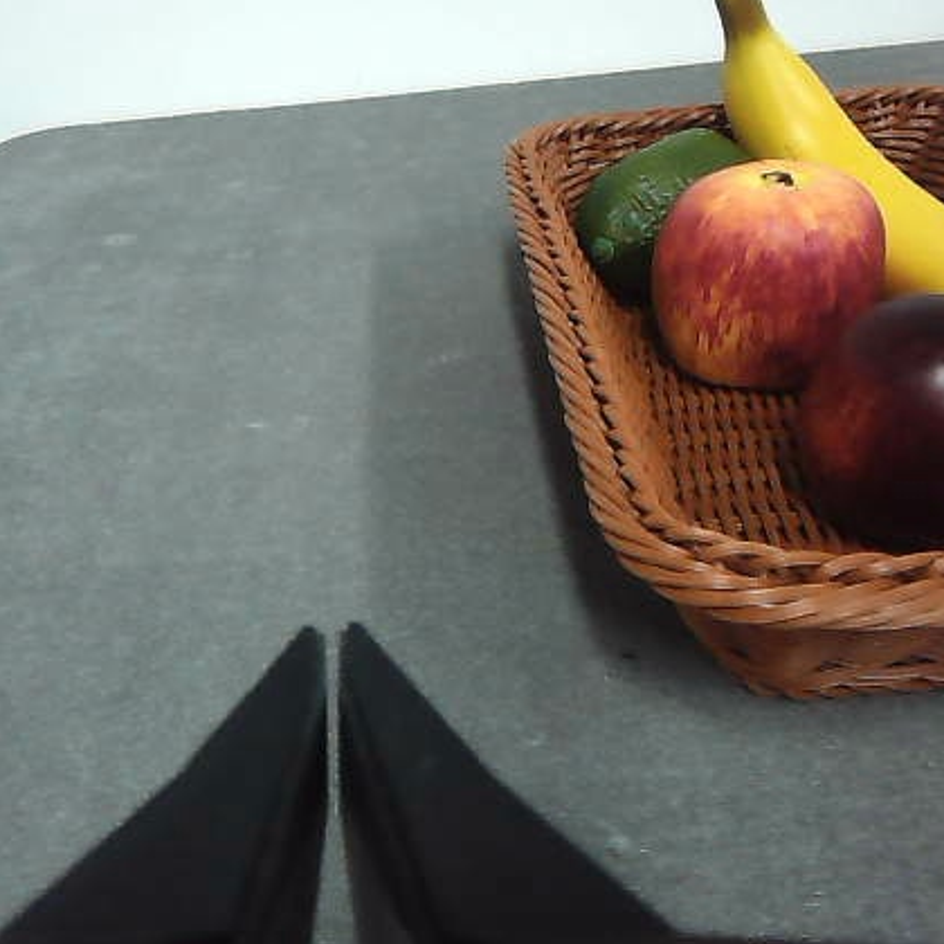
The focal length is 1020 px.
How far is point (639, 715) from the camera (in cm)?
25.2
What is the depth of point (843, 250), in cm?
30.6
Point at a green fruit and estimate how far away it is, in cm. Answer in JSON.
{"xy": [623, 207], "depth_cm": 37.4}
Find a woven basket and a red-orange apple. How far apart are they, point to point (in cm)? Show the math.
Woven basket: pixel (803, 612), depth: about 20.1 cm
Red-orange apple: pixel (769, 261), depth: about 30.6 cm
Difference across the image: about 9.2 cm
Depth difference = 30.6 - 20.1 = 10.5 cm
Straight-line distance = sqrt(difference across the image^2 + depth difference^2) = sqrt(9.2^2 + 10.5^2) = 14.0 cm
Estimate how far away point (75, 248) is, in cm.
54.4
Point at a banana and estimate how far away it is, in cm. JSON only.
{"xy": [783, 115], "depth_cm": 38.1}
